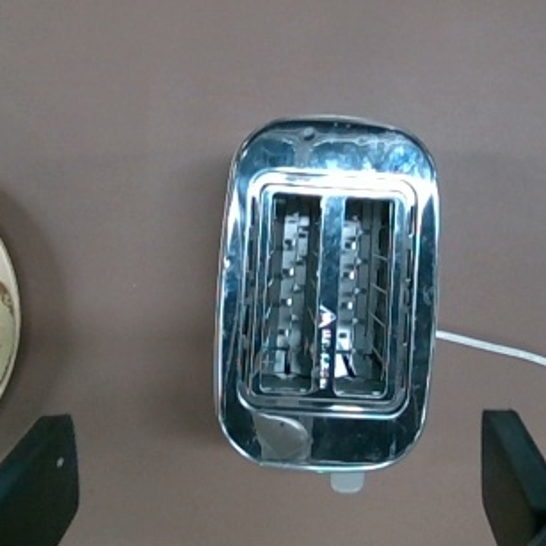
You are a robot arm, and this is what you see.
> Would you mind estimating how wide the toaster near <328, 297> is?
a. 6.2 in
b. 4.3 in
a
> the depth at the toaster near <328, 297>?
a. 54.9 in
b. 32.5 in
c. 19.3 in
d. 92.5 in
c
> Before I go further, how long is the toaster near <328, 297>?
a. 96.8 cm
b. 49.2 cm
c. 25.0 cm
c
